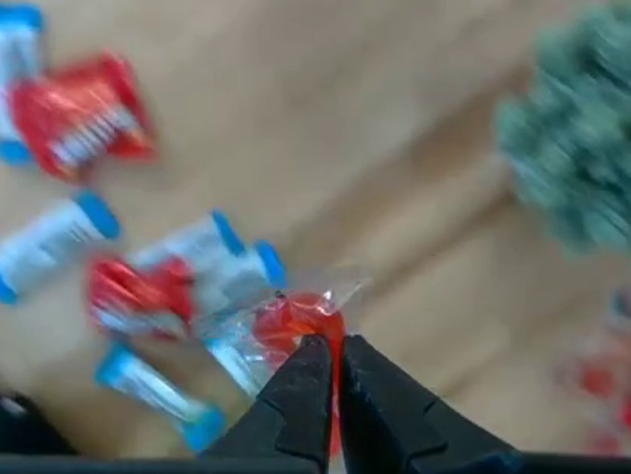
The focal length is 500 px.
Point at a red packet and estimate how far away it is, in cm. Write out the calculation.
Position in the image: (79, 110)
Edges: (24, 141), (139, 101)
Size in the image = sqrt((139 - 24)^2 + (141 - 101)^2) = 122 px
Real size ≈ 7.8 cm
Distance from the camera = focal length * real size / size in the image = 500 * 7.8 / 122 = 32.0 cm
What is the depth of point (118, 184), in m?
0.342
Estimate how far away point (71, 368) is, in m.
0.359
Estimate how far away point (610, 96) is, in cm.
25.3
